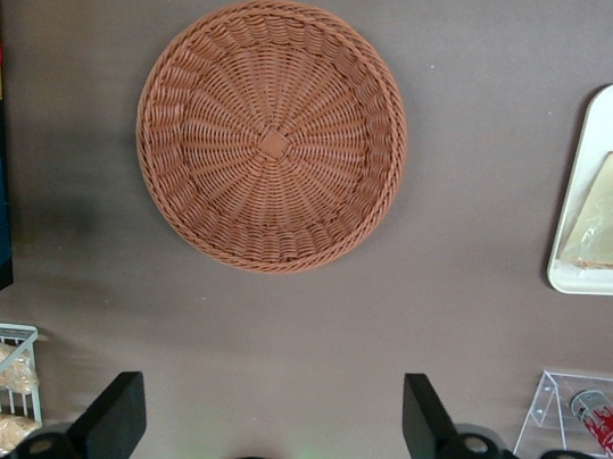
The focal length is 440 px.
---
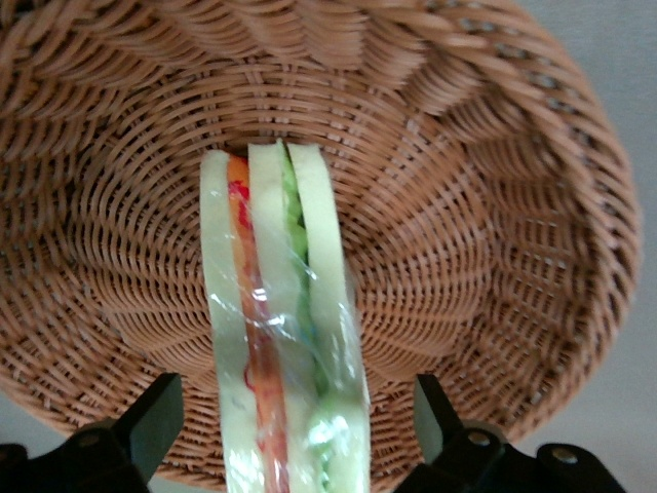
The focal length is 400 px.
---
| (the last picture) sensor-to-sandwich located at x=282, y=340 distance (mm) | 139 |
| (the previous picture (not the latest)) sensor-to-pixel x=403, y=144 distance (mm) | 476 |
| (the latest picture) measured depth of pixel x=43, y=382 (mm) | 210 |
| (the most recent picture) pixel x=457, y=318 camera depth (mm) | 220 |
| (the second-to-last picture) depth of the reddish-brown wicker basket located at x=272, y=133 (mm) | 518 |
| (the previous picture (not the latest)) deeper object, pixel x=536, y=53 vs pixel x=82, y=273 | pixel x=82, y=273 |
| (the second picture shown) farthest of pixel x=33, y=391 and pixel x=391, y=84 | pixel x=33, y=391 |
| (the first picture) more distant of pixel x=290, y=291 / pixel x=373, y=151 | pixel x=290, y=291 |
